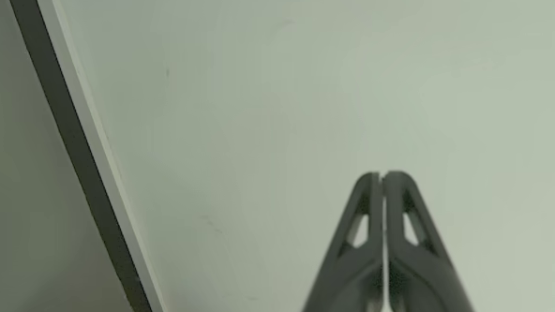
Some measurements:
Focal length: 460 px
> Is pixel [260, 90] nearer than 440 millimeters to the camera or not?
nope
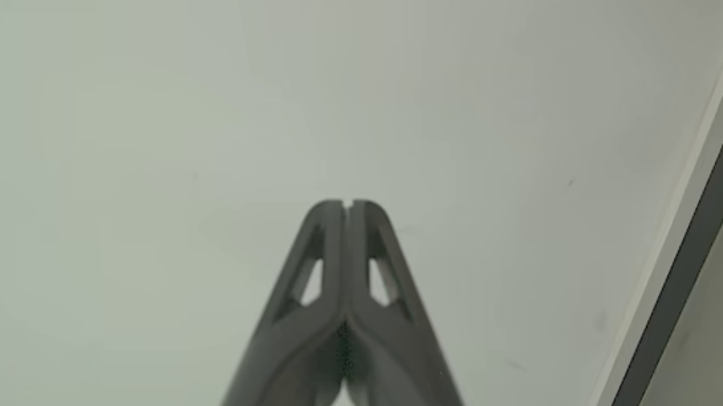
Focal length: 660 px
> Is pixel [81, 39] nearer than 1000 millimeters to the camera or not?
yep
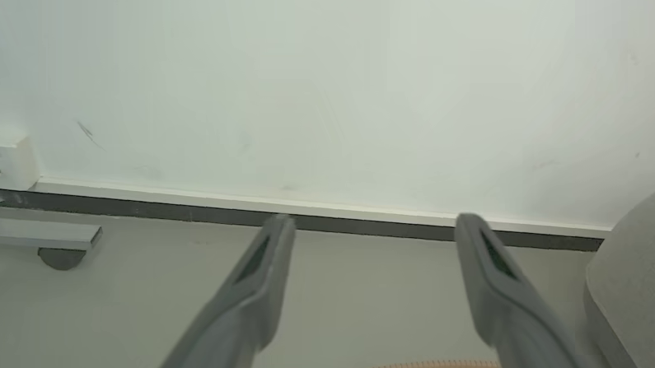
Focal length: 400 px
> Is pixel [527, 152] nearer than 320 millimeters to the camera or not?
nope
